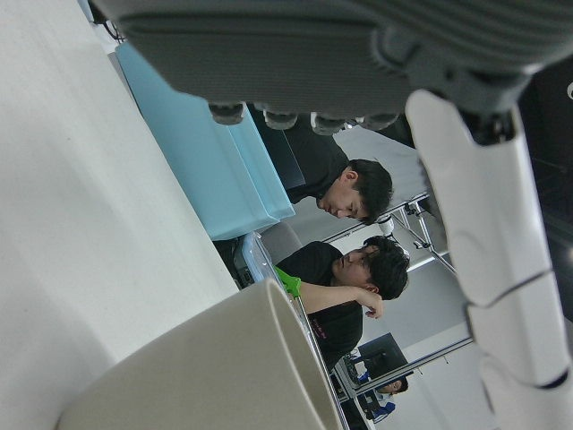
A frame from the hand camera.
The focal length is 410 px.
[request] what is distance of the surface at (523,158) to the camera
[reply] 7.4 cm.
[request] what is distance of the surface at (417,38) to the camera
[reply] 6.4 cm.
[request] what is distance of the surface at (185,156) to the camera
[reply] 56.7 cm.
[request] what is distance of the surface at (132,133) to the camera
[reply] 44.8 cm.
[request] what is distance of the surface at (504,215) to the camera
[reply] 7.5 cm.
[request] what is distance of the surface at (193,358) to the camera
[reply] 16.5 cm.
